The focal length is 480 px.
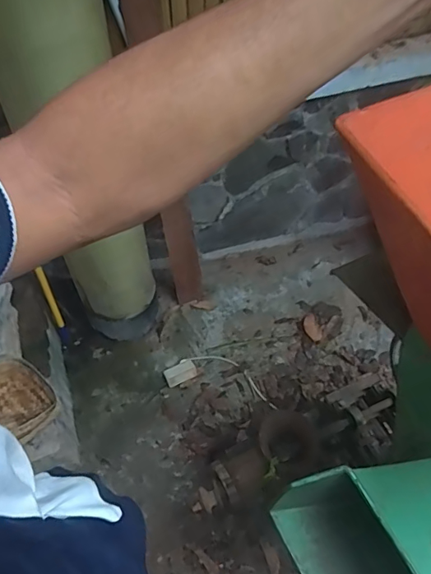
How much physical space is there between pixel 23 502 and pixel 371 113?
483mm

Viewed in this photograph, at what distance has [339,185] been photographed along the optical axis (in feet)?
6.403

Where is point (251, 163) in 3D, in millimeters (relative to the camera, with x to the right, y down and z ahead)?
(120, -402, 1706)

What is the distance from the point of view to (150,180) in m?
0.311

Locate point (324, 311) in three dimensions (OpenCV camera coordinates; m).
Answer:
(0.419, 0.105, 1.869)

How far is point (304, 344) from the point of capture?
1.774 m

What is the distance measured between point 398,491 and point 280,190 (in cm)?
144.3

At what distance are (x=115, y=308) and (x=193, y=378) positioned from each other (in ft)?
1.212

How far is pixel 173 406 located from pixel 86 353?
399mm

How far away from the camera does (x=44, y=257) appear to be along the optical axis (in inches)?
12.89

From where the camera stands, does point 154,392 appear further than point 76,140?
Yes

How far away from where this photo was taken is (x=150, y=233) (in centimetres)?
186.2

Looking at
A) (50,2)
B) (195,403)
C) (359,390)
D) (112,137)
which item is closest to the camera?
(112,137)

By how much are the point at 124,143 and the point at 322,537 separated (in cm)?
58.8

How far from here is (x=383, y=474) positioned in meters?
0.546

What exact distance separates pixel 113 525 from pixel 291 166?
147.1 centimetres

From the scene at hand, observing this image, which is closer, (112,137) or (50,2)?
(112,137)

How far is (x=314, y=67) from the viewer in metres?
0.287

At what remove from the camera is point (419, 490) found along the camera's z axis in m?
0.550

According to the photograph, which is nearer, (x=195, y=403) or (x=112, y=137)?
(x=112, y=137)

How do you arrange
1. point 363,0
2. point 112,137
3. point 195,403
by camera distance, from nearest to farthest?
point 363,0
point 112,137
point 195,403

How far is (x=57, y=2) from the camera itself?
100.9 centimetres

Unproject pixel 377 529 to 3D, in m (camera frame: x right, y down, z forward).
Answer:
(0.259, 0.388, 0.725)
